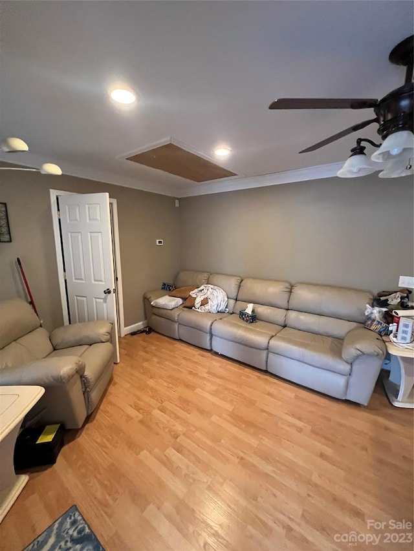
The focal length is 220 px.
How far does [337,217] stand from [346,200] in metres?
0.21

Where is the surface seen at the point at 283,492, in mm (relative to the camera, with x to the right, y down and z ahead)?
(484, 1384, 1373)

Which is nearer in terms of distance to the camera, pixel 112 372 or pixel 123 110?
pixel 123 110

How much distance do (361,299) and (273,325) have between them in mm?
1034

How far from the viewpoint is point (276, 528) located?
121 centimetres

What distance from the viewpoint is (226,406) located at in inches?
81.4

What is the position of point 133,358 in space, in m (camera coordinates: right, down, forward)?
(-0.98, 1.11, 2.89)

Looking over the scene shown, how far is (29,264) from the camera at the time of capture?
8.16 feet

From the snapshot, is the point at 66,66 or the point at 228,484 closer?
the point at 66,66

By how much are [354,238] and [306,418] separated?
208 cm

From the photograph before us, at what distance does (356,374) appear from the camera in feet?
6.51

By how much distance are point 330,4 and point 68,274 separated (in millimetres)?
3204

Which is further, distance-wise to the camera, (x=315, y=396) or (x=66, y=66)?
(x=315, y=396)

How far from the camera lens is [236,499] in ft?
4.40

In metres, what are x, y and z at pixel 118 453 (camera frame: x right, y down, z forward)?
(-0.66, 1.34, 1.61)

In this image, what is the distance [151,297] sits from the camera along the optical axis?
3621mm

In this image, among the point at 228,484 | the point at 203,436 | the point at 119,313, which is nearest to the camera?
the point at 228,484

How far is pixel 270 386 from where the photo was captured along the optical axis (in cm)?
235

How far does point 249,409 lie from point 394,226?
8.22 feet

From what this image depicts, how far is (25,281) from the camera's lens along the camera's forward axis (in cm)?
240

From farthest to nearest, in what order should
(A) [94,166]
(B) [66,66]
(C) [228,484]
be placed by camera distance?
(A) [94,166] → (C) [228,484] → (B) [66,66]

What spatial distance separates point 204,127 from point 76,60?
920mm

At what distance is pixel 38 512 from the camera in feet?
4.16
